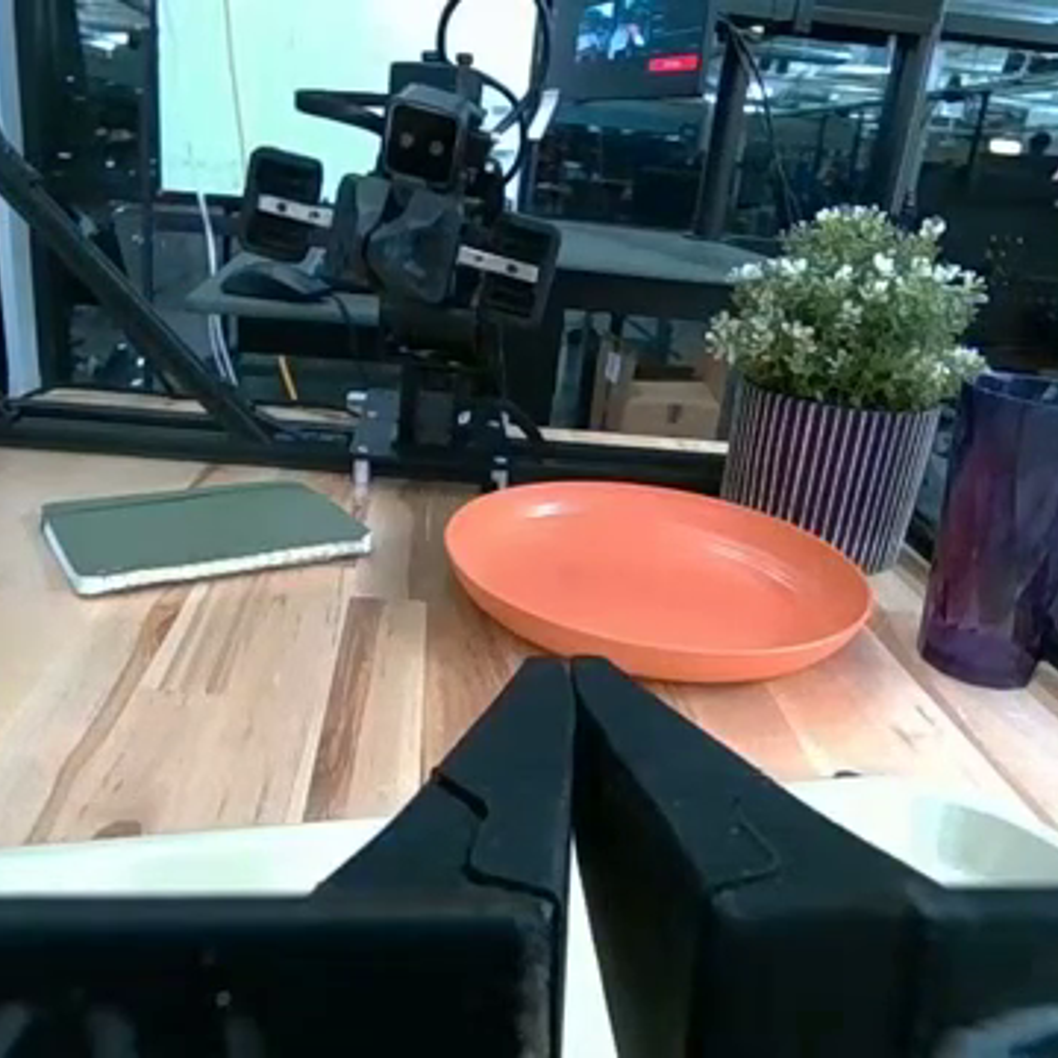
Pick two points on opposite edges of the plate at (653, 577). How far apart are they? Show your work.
Real size ≈ 24.4 cm
Edge pixels: (447, 551), (865, 616)
Size in pixels = √((865 - 447)² + (616 - 551)²) = 423 px
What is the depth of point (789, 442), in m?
0.631
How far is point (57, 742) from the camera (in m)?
0.395
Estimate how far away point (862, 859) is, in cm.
6.2
